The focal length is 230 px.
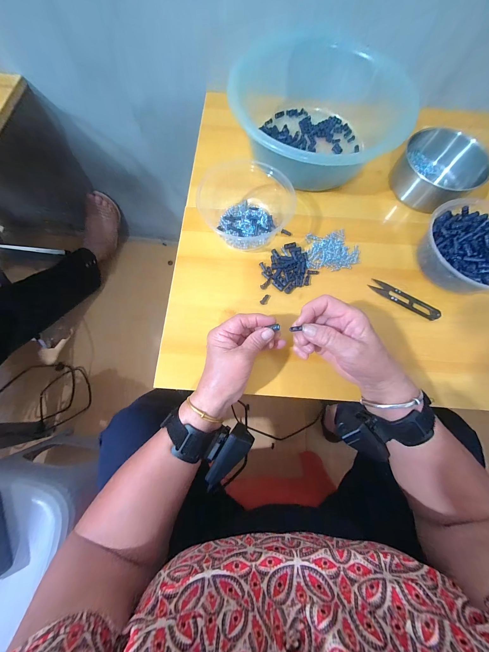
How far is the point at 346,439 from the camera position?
0.252 metres

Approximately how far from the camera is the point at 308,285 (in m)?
0.336

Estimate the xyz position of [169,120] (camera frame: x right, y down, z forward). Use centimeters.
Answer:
(-17.3, -47.1, 51.6)

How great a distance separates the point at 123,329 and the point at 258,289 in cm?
66.9

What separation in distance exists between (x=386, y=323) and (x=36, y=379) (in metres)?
0.996

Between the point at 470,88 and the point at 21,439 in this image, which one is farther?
the point at 21,439

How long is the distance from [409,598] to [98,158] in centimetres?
92.4

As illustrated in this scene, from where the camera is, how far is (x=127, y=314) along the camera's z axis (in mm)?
824

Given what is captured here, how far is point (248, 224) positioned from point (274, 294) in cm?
12.4

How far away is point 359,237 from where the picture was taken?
367 millimetres

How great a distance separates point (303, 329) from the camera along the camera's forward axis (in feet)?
0.768

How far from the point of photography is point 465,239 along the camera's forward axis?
317 millimetres

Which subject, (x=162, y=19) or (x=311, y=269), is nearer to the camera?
(x=311, y=269)

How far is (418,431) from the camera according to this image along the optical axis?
230 mm

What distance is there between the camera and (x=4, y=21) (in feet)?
1.284

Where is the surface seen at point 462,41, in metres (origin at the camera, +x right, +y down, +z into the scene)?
(0.345, -0.450, 0.356)

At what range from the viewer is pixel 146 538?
0.217 meters

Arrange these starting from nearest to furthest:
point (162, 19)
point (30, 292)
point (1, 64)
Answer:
point (162, 19) < point (1, 64) < point (30, 292)

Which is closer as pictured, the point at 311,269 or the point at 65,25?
the point at 311,269

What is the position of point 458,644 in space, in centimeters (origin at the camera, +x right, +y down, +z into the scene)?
(12.5, 18.6, 13.1)

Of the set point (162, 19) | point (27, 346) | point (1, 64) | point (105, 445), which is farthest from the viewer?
point (27, 346)

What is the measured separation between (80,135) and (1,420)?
2.789 feet

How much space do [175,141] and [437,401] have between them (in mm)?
742
